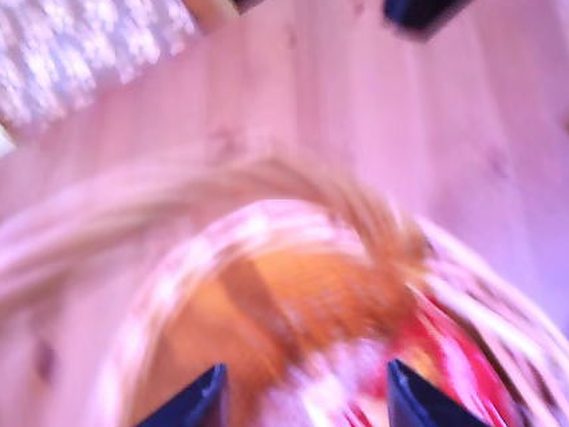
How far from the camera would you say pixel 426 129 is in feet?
1.254

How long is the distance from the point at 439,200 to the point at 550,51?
106 mm

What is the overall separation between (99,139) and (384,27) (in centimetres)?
30.8

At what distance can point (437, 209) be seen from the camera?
353mm

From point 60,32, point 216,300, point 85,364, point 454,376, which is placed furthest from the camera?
point 60,32

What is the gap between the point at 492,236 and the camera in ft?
1.071

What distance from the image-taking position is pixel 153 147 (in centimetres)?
54.7

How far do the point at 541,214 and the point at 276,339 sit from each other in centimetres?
15.3

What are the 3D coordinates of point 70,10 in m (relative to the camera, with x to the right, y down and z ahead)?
(-0.199, -0.188, 0.578)

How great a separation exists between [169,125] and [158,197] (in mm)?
75

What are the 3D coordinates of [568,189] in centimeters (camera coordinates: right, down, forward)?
(14.6, -1.2, 31.4)

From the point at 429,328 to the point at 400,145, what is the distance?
7.71 inches

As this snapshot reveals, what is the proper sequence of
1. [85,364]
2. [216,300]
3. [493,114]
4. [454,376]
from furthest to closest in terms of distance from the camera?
[85,364] > [493,114] > [216,300] > [454,376]

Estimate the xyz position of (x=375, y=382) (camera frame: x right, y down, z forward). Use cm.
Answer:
(4.7, 8.8, 31.0)

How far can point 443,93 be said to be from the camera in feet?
1.268

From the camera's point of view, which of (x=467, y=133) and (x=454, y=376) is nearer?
(x=454, y=376)

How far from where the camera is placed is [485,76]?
1.226ft

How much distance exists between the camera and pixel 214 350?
300 millimetres

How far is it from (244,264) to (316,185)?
0.161 metres

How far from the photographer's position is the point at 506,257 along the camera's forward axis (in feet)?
1.038

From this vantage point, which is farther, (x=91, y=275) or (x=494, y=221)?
(x=91, y=275)

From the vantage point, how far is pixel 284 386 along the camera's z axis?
13.29 inches
